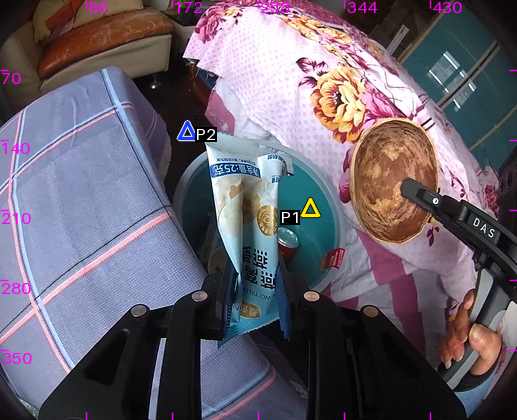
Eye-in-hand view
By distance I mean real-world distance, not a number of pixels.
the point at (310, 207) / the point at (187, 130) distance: 73.9 centimeters
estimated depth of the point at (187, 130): 83.4 centimeters
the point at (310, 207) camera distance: 33.1 centimeters
